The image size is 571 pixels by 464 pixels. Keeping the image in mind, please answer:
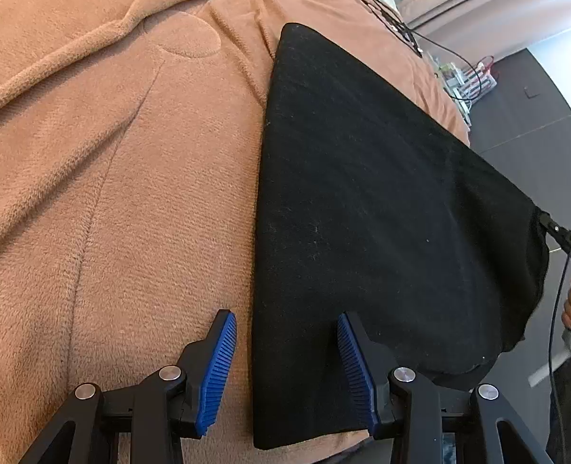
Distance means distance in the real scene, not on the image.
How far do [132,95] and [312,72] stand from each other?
14.3 cm

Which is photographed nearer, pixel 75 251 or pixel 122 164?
pixel 75 251

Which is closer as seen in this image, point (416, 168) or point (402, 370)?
point (402, 370)

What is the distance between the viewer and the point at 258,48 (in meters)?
0.210

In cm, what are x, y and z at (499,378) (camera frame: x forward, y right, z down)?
(94.7, 96.6, 65.1)

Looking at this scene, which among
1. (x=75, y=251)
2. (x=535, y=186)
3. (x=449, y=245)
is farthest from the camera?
(x=535, y=186)

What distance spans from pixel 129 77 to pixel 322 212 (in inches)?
5.21

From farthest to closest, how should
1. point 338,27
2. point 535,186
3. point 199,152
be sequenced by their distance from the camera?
point 535,186 > point 338,27 > point 199,152

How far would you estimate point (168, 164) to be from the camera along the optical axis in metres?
0.132

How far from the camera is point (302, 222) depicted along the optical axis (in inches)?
5.95

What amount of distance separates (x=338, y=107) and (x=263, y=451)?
0.230 meters

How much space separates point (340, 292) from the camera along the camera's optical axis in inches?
5.77

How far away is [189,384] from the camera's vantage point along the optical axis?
0.071 m

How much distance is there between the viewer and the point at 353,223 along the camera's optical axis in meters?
0.172

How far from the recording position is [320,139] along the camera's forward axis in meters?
0.186

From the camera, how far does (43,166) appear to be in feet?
0.284

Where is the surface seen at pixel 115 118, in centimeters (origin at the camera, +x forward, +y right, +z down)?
(11.7, -8.1, -5.5)

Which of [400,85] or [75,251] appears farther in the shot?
[400,85]

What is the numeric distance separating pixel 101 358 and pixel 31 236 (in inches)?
2.09

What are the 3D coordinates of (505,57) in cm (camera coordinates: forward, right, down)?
(128.7, 145.2, -116.4)

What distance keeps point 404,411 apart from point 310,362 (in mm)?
67

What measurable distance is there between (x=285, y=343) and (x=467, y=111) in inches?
76.13

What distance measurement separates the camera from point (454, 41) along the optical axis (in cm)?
125.0
